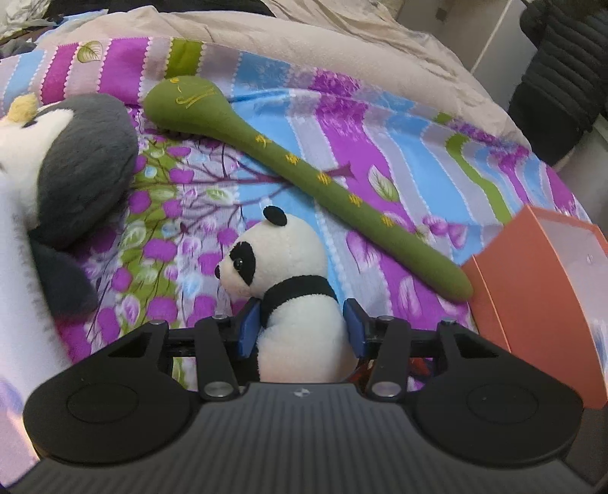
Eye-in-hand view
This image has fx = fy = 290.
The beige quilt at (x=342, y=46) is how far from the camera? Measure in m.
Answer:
0.417 m
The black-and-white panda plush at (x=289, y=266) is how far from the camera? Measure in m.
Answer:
0.129 m
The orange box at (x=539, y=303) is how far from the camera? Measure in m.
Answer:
0.188 m
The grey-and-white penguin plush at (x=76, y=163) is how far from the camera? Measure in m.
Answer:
0.142 m
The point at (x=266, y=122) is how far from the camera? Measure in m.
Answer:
0.348 m
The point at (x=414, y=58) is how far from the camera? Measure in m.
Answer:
0.640 m
